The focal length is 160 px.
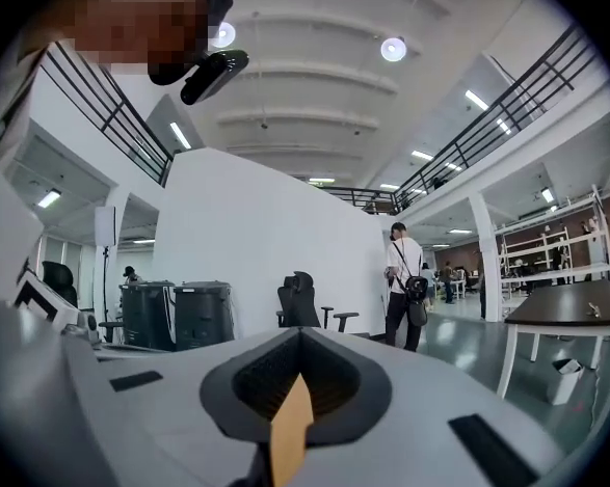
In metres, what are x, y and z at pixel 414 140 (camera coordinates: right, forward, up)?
(4.100, 4.712, 3.885)

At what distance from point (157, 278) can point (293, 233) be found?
2386mm

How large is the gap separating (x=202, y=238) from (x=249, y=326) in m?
1.522

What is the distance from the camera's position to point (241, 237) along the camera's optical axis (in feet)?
7.487

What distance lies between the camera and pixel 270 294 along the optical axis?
2144 mm

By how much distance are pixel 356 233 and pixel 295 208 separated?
3.685 feet

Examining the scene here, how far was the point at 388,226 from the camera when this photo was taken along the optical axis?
444.7 centimetres

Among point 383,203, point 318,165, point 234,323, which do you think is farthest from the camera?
point 318,165

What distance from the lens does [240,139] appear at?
522.1 centimetres

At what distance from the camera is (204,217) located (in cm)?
227.7

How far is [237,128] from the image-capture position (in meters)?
4.720

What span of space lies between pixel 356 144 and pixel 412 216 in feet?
12.850

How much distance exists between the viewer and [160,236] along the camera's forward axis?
212.2cm

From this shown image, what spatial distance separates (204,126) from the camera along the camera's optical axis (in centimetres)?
372.1

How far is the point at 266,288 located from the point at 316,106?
576.3 cm

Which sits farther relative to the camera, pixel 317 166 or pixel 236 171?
pixel 317 166

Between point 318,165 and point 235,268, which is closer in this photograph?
point 235,268

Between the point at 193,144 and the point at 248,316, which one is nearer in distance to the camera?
the point at 248,316

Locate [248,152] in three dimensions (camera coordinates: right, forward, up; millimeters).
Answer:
(-2208, 5614, 3667)

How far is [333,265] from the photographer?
242.1cm

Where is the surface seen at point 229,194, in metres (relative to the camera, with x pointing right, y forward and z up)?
(-1.257, 2.421, 0.823)

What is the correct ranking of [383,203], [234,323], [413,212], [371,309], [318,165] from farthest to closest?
[318,165], [383,203], [413,212], [371,309], [234,323]

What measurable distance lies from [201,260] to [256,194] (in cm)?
135.6
